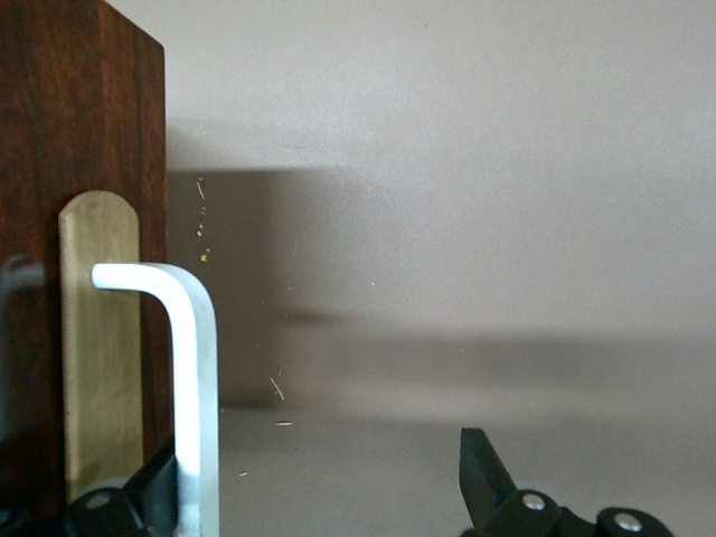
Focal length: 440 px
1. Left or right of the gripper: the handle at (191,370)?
left
